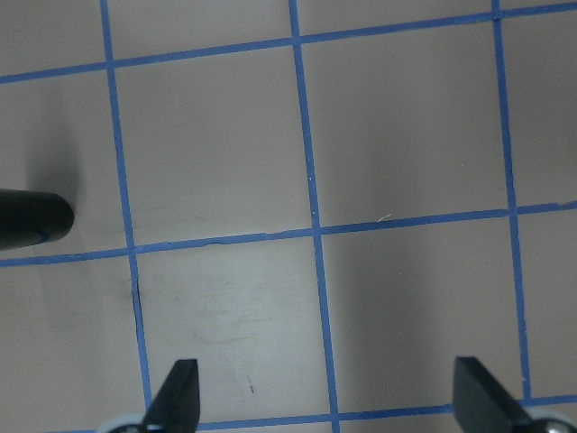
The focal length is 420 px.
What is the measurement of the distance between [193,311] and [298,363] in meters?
0.151

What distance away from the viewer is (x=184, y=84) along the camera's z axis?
530 millimetres

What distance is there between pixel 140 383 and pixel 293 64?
0.457 m

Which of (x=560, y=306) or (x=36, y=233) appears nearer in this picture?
(x=36, y=233)

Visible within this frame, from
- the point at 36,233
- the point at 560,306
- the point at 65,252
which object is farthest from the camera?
the point at 65,252

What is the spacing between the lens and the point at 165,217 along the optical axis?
0.537m

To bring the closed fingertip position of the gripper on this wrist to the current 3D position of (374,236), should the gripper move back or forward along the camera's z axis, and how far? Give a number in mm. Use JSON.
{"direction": "forward", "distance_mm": 362}

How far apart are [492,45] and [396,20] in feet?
0.397

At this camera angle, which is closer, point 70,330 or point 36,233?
point 36,233

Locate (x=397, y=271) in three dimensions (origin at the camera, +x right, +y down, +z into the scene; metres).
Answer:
(0.131, 0.069, 0.522)

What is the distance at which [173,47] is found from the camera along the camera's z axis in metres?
0.529

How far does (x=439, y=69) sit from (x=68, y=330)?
582 mm

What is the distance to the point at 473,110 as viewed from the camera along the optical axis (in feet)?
1.673

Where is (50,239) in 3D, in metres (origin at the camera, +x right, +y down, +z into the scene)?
(-0.302, 0.030, 0.518)

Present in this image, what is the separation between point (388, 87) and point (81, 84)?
0.392 m

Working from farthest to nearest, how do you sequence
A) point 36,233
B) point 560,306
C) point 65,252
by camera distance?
1. point 65,252
2. point 560,306
3. point 36,233

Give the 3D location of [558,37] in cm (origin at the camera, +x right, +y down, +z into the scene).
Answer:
(32.2, -21.6, 50.1)

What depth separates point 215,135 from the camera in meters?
0.530

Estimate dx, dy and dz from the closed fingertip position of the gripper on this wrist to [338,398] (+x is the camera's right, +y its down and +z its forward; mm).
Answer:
(47, 174, 371)

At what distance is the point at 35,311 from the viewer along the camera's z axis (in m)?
0.552

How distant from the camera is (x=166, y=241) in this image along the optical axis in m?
0.538

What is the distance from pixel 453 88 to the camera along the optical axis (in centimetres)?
51.0

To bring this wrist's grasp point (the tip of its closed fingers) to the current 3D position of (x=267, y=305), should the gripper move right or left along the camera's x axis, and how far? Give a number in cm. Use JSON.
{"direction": "left", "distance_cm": 4.4}

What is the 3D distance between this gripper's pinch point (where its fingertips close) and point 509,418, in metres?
0.068

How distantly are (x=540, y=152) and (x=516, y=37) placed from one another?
14.3 cm

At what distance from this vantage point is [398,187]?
518 mm

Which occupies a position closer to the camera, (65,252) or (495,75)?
(495,75)
